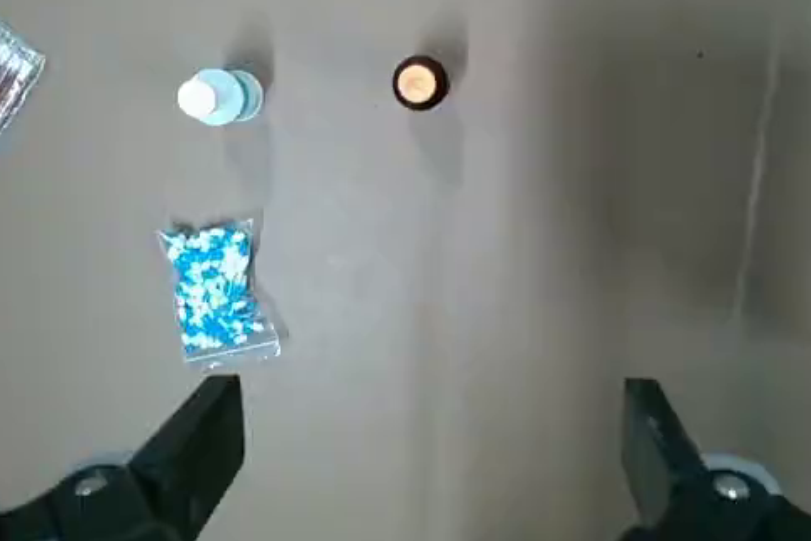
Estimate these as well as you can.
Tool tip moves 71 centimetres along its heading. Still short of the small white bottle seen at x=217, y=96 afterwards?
no
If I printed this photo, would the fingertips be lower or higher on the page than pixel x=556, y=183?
lower
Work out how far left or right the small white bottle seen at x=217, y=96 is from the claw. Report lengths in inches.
left by 7.7 inches
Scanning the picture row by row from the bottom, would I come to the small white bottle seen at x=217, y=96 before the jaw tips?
no
